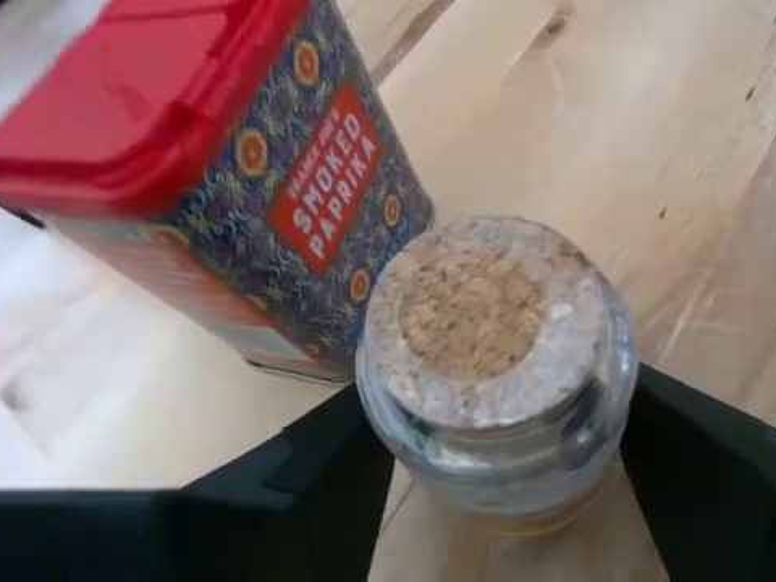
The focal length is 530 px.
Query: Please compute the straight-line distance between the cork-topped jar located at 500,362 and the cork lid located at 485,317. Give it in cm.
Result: 0.7 cm
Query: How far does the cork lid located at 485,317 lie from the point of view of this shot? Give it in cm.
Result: 7.1 cm
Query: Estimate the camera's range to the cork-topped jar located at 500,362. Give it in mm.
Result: 68 mm
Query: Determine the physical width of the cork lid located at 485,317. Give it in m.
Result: 0.033 m
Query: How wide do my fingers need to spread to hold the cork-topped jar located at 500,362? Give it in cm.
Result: 4.4 cm
